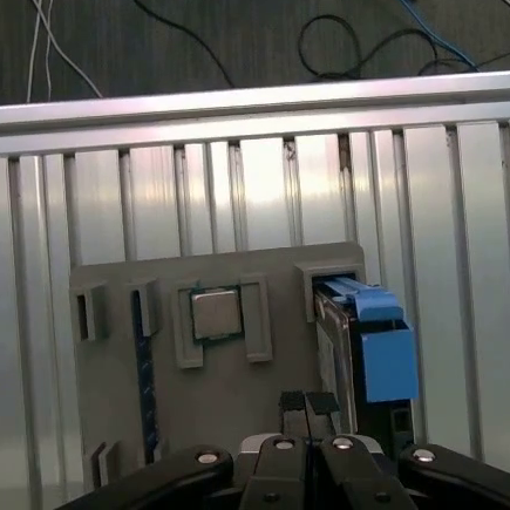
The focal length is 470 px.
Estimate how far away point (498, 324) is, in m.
0.339
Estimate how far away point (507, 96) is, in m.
0.345
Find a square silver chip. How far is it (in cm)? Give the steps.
Position in the image: (216, 313)
Edge pixels: (213, 289), (218, 337)
Span in the image = sqrt((218 - 213)^2 + (337 - 289)^2) = 48 px
Physical span ≈ 3.3 cm
Distance = focal length * physical span / span in the image = 470 * 3.3 / 48 = 32.3 cm
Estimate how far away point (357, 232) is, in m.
0.340
